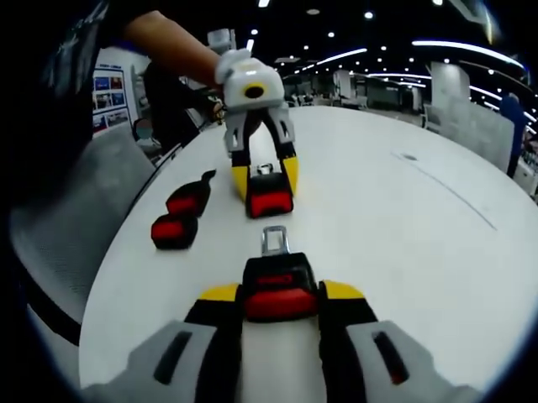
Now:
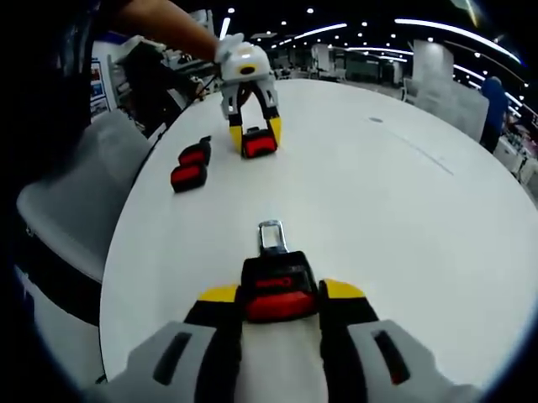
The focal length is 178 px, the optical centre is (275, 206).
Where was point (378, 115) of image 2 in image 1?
[410, 150]
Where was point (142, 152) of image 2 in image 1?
[142, 180]
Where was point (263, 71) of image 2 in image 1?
[275, 95]
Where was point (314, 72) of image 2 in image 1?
[337, 99]
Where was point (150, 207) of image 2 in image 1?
[131, 259]
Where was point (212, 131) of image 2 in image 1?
[218, 163]
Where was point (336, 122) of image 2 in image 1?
[366, 161]
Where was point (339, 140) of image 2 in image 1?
[371, 189]
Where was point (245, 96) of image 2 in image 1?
[253, 127]
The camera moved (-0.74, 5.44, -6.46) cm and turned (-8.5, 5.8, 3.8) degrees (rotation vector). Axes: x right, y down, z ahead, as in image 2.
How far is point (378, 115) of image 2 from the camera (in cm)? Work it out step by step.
Same point in image 1: (410, 150)
Lens distortion: too large to triangulate
Estimated depth ≈ 42.5 cm
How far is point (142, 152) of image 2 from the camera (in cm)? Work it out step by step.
Same point in image 1: (142, 180)
Lens distortion: too large to triangulate
Estimated depth ≈ 37.6 cm
